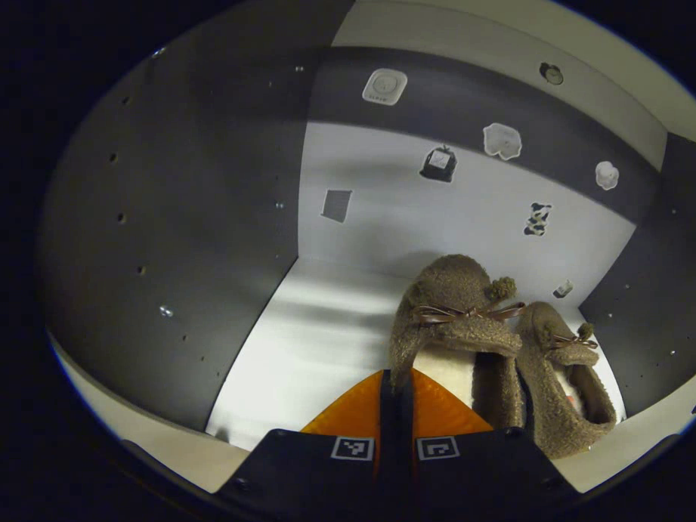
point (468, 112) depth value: 18.4 centimetres
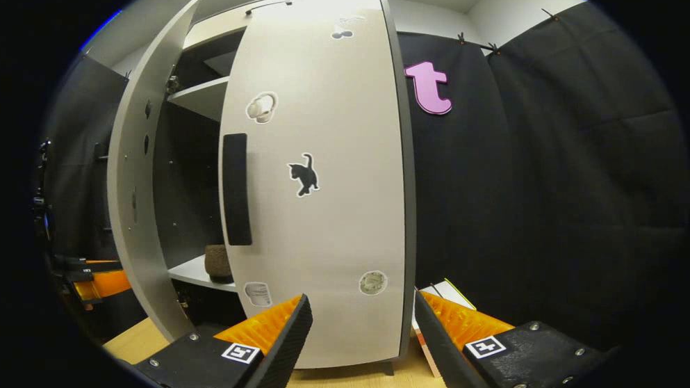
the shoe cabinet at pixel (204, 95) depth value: 40.9 centimetres
